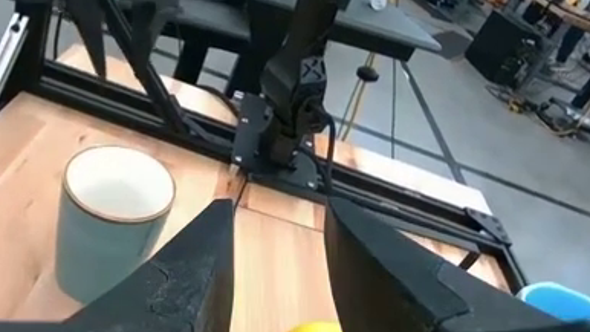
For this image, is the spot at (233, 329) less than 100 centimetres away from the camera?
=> yes
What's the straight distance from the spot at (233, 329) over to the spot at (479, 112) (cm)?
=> 398
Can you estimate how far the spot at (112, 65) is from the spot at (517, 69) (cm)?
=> 477
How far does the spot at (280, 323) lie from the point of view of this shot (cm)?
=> 52
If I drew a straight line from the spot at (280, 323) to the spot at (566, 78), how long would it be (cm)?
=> 520
